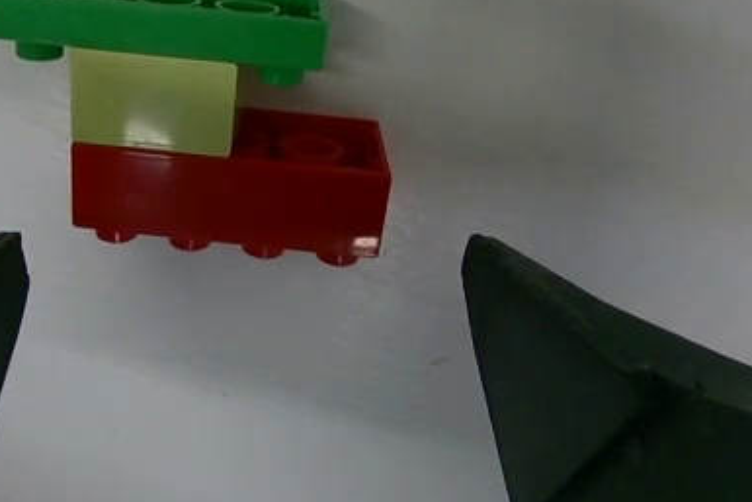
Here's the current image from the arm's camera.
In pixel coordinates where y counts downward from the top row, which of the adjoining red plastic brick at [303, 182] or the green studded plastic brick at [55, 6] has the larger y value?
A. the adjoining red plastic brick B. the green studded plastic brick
A
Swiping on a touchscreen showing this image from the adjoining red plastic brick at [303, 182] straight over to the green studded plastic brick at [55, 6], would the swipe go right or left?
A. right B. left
B
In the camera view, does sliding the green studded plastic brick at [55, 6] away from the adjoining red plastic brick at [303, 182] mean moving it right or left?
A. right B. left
B
